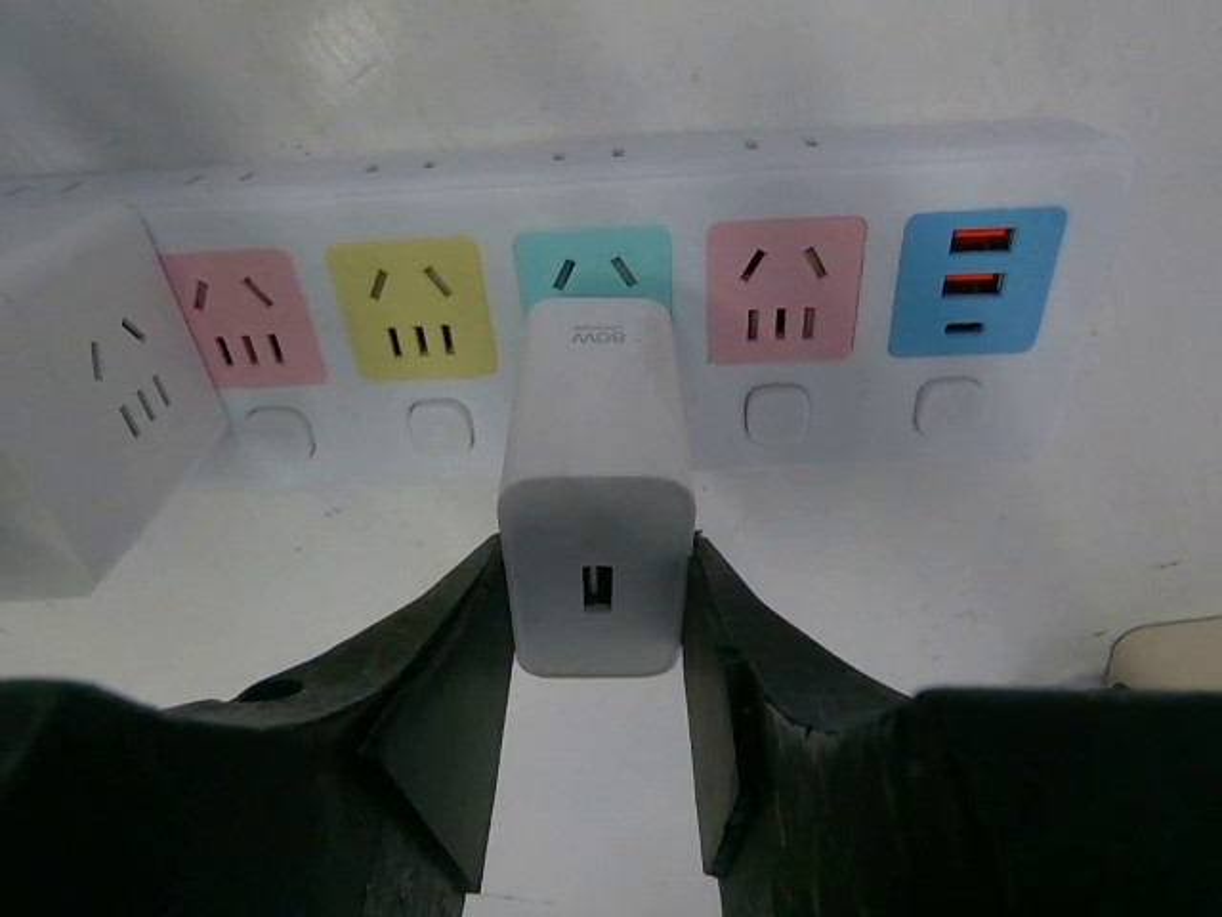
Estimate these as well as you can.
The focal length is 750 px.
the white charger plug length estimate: 8 centimeters.
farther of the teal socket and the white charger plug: The teal socket.
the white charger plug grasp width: 3 centimeters.
